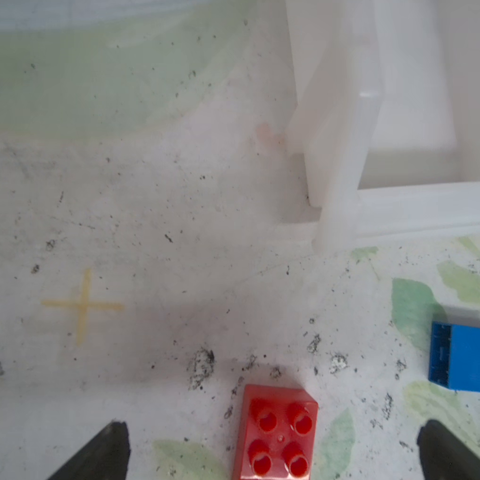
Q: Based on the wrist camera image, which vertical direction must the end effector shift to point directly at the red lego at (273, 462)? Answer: The answer is down.
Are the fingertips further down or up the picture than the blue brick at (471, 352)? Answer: The fingertips are further down in the picture.
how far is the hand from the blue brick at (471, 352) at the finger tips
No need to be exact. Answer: It measures 122 mm.
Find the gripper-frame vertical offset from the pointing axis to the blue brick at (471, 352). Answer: It's 25 mm down.
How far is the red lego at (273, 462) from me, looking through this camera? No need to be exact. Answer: About 133 mm from the camera.
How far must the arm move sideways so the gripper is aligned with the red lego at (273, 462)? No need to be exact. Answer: Should be 2 mm left.
